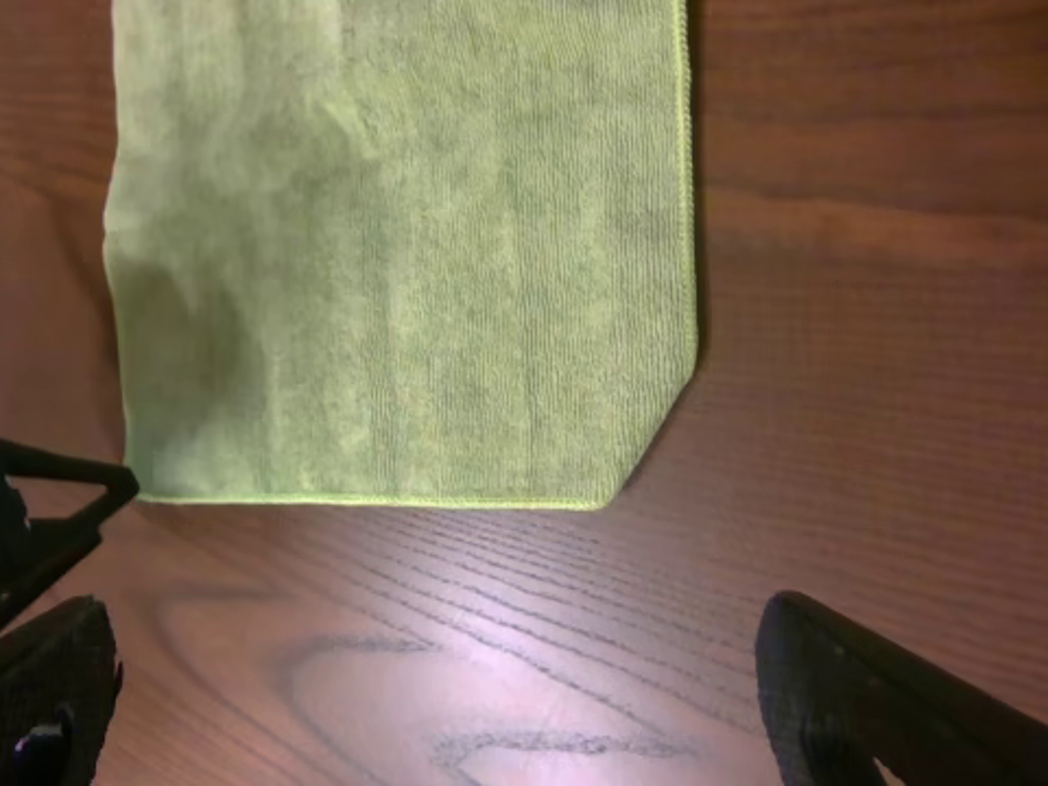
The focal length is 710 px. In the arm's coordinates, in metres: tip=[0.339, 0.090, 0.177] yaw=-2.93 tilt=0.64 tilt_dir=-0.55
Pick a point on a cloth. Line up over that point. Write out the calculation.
Cloth: pixel (400, 247)
Spot straight below the gripper: (670, 485)
Offset right in the image ≈ -0.115 m
Offset up in the image ≈ 0.097 m
Image right, in the arm's axes = (cos(yaw), sin(yaw)) = (cos(-2.93), sin(-2.93)) = (-0.978, -0.210)
Image up, in the arm's axes = (-sin(yaw), cos(yaw)) = (0.210, -0.978)
Move = offset right · image right + offset up · image up = -0.115 · (-0.978, -0.210) + 0.097 · (0.210, -0.978) = (0.133, -0.071) m
Goal = tip + move = (0.339, 0.090) + (0.133, -0.071) = (0.472, 0.019) m
Length of the move = √(0.133² + (-0.071)²) = 0.151 m
Already lined up (within 0.02 m)? 0.151 ≥ 0.02, so no
